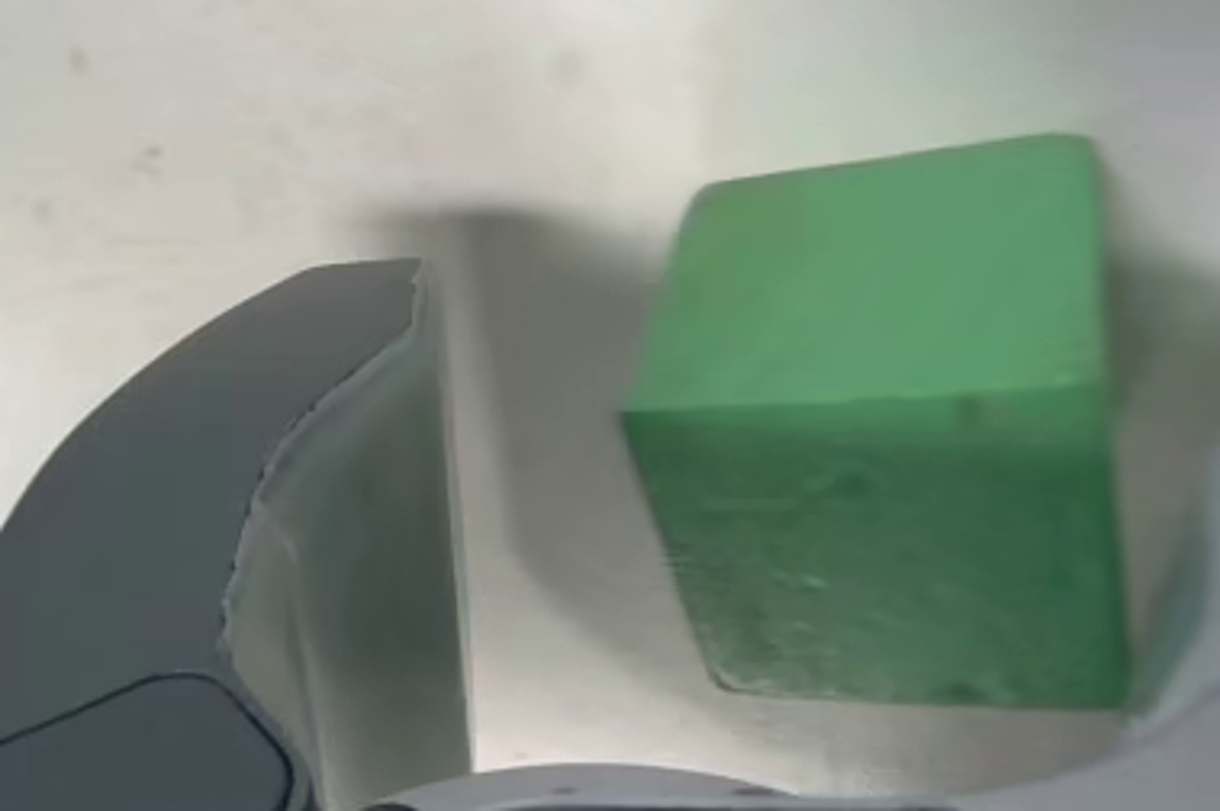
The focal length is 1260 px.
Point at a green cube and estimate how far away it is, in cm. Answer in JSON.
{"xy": [890, 403], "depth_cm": 9.9}
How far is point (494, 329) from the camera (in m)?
0.164
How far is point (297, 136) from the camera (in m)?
0.155
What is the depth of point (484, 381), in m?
0.170
